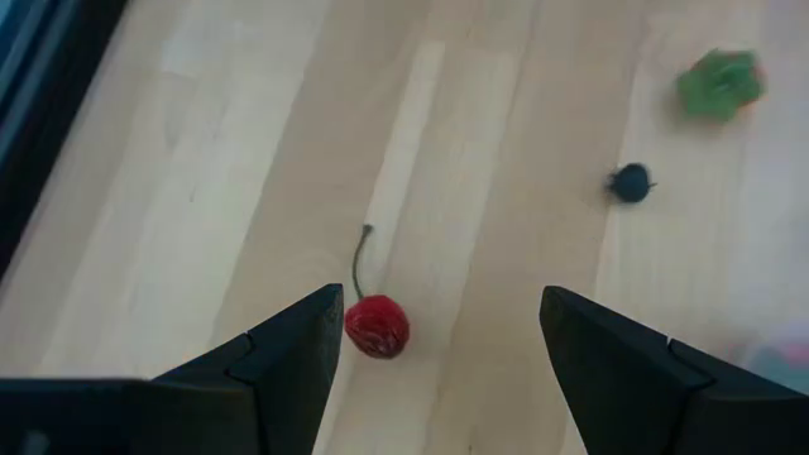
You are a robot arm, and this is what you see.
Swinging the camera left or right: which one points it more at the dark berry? Right
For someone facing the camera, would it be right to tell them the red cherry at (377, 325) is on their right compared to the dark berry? Yes
